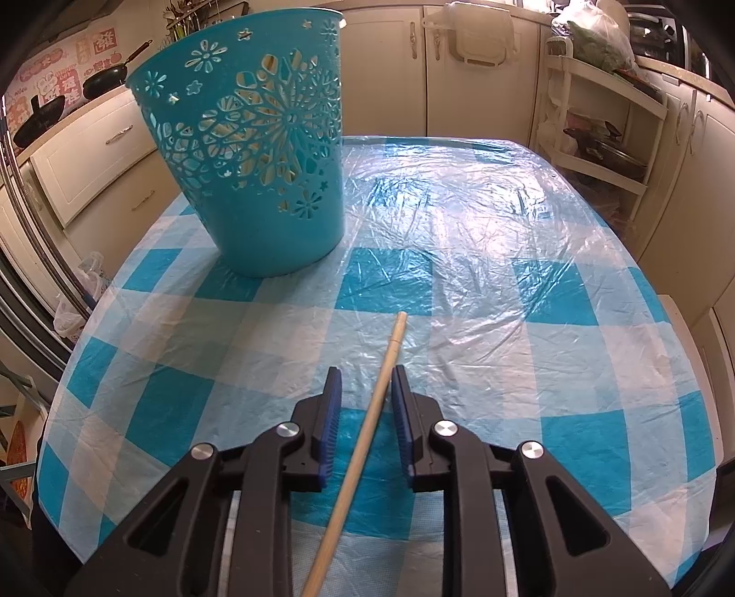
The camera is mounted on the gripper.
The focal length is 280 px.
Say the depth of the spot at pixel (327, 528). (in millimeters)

Around 85 millimeters

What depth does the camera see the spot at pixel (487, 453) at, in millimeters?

Around 69 millimeters

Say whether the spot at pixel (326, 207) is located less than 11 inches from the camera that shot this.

Yes

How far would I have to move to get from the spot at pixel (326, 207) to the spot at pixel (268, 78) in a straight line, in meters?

Around 0.090 meters

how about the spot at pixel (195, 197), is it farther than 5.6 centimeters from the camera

Yes

